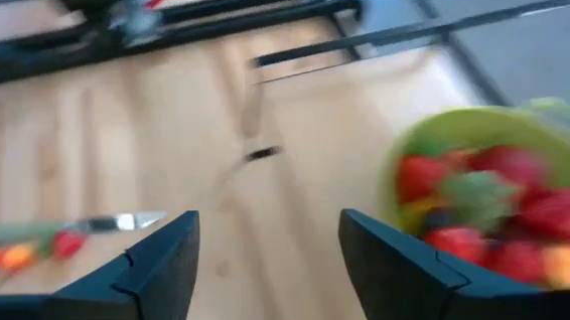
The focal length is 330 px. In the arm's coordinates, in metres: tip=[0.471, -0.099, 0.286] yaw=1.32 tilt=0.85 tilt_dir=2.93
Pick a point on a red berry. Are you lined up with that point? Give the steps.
Red berry: at (421, 170)
Where the gripper would land if it went straight down: (268, 313)
Gap right in the image ≈ 0.100 m
Gap up in the image ≈ 0.068 m
Image right, in the arm's axes = (cos(yaw), sin(yaw)) = (cos(1.32), sin(1.32)) = (0.248, 0.969)
Image up, in the arm's axes = (-sin(yaw), cos(yaw)) = (-0.969, 0.248)
Move = gap right × image right + gap up × image up = 0.100 × (0.248, 0.969) + 0.068 × (-0.969, 0.248) = (-0.041, 0.114) m
Goal = tip + move = (0.471, -0.099) + (-0.041, 0.114) = (0.430, 0.015) m
Distance to move = √((-0.041)² + 0.114²) = 0.121 m
Lined up (within 0.02 m)? 0.121 ≥ 0.02, so no
